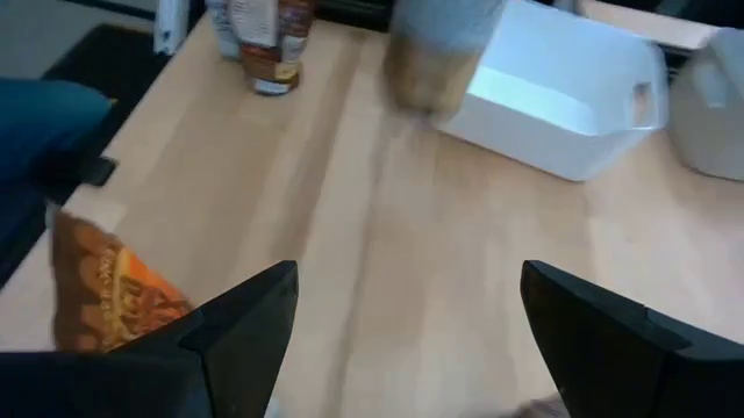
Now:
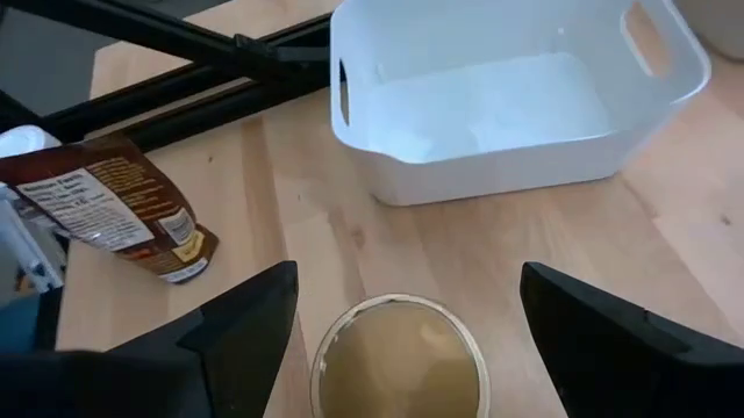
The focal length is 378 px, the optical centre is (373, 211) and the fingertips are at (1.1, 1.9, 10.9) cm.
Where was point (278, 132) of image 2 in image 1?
[373, 49]
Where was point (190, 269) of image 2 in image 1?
[273, 86]
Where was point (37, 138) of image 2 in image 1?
out of view
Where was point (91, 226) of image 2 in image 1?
[244, 12]
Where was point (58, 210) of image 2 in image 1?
out of view
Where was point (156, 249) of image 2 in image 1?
[268, 55]
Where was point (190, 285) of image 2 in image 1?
[262, 100]
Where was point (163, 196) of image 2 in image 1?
[302, 20]
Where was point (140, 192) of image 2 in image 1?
[292, 8]
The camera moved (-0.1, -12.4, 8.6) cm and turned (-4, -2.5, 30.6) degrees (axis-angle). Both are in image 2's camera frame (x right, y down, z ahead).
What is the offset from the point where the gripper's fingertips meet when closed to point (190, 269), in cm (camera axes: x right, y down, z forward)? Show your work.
In image 1: (273, 86)
Lens distortion: small
Corrected for the turn = (273, 86) rotated by (4, 2.5, -30.6) degrees = (231, 124)
Shift in y = 124 - 269 = -145 px
Pixels from centre = 124 - 211 = -87 px
Depth = (focal length * move down - pixels from centre * move ahead) / shift = (378 * (-12.4) - (-87) * 8.6) / (-145) = (-4687.2 - (-748.2)) / (-145) = -3939 / (-145) = 27.2 cm
Right of the camera ~ -13.4 cm
Down from the camera ~ 4.2 cm
From the fingertips = (right, down, depth) - fingertips = (-13.4, 4.2, 27.2) - (1.1, 1.9, 10.9) = (-14.5, 2.3, 16.3) cm
Between the fingers? no
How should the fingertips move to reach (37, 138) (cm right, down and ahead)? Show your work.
In image 1: out of view, so can't triangulate
Estimated depth ~ 21.5 cm
Right of the camera ~ -19.4 cm
Down from the camera ~ -4.2 cm
From the fingertips = (right, down, depth) - fingertips = (-19.4, -4.2, 21.5) - (1.1, 1.9, 10.9) = (-20.5, -6.1, 10.6) cm
Between the fingers? no
